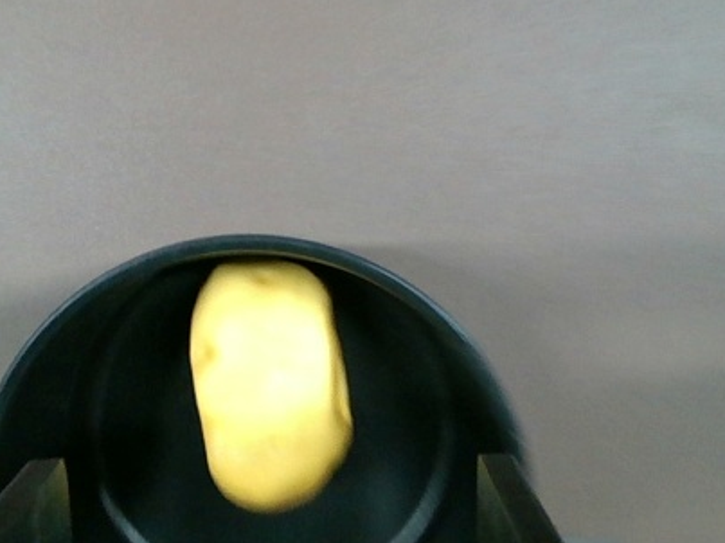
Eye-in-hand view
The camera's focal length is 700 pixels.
Query: The potato at <268, 374>: still ahead of the fingertips after they advance 14 cm in the direction they face? Format: JSON
Result: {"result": false}
Query: For the potato at <268, 374>, what's the left/right correction for the gripper in cm? Format: JSON Use signs: + is left.
Result: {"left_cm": 0.6}
